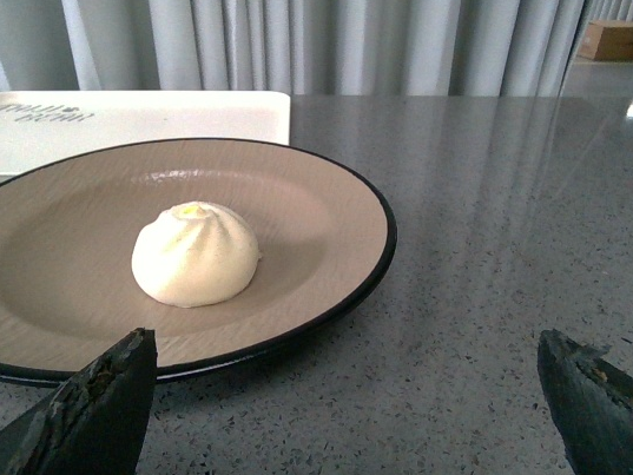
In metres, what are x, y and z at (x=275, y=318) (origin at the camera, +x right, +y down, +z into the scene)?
(-0.015, 0.030, 0.175)

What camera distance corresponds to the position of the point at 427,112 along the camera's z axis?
0.594 metres

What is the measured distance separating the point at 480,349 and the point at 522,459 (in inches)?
2.28

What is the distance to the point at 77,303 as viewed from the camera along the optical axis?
0.226m

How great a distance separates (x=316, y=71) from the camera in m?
0.653

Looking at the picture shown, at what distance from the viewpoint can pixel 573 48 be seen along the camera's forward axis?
63.7cm

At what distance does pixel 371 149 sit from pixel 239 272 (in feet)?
0.939

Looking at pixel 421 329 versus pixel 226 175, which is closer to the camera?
pixel 421 329

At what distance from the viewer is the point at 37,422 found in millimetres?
68

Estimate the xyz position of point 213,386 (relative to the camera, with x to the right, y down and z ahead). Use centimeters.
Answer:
(-4.4, 6.4, 20.1)

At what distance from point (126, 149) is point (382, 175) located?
21.2 cm

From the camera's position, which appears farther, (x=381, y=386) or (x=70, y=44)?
(x=70, y=44)

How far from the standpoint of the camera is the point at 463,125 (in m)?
0.547

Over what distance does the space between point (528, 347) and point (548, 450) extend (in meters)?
0.059

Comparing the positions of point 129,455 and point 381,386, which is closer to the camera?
point 129,455

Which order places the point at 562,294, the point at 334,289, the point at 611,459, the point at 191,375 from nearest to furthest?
the point at 611,459 → the point at 191,375 → the point at 334,289 → the point at 562,294

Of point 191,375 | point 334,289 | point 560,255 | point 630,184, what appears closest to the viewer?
point 191,375

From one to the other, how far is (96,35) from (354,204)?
519 millimetres

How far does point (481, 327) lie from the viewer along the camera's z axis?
0.240 meters

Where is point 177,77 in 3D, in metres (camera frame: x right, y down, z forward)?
(-0.189, -0.218, 0.629)

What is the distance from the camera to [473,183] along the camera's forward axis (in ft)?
1.317

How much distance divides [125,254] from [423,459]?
185 millimetres

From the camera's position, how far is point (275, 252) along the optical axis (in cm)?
26.0
